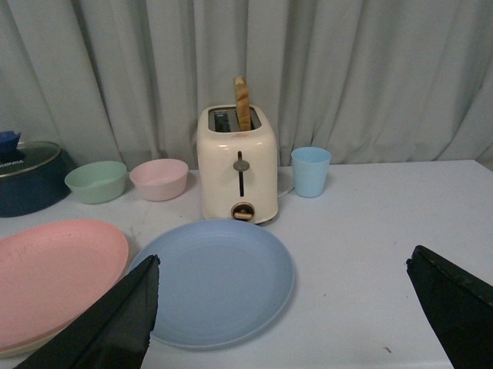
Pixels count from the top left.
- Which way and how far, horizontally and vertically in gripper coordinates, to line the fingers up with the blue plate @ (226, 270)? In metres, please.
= 0.038 left, 0.260 down
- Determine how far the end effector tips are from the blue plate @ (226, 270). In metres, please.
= 0.364
